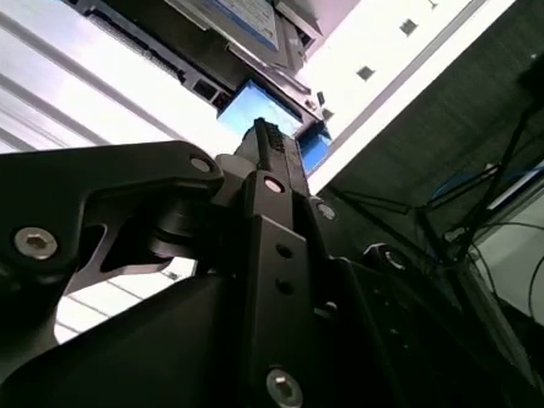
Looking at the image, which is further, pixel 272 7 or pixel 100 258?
pixel 272 7

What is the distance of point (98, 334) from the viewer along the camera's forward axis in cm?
6.7

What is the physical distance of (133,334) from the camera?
0.069 metres

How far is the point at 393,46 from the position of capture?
326mm

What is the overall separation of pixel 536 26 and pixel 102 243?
1275 millimetres

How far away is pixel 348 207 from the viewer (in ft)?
4.495

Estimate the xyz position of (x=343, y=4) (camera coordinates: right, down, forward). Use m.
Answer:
(0.044, -0.124, 0.301)

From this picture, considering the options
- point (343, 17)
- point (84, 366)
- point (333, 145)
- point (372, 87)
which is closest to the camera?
point (84, 366)

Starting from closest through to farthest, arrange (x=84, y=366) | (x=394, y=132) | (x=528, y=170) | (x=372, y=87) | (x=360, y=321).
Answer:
(x=84, y=366) → (x=360, y=321) → (x=372, y=87) → (x=528, y=170) → (x=394, y=132)

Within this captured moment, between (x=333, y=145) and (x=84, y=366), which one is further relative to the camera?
(x=333, y=145)

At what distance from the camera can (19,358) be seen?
6.8 centimetres

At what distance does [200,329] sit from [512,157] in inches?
54.65

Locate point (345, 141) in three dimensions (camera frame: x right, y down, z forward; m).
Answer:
(0.054, -0.046, 0.365)

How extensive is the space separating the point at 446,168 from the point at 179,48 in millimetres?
1266

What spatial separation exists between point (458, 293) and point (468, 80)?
1.650 feet

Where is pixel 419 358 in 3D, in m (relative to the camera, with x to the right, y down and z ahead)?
(0.024, 0.026, 0.084)

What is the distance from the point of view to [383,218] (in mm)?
1366

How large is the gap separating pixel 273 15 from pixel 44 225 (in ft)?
0.683

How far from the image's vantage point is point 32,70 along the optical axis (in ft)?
1.050

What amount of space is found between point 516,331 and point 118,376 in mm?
1713

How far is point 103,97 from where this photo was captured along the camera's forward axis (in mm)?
335

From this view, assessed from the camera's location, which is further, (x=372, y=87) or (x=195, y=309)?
(x=372, y=87)

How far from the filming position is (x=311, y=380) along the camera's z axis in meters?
0.070
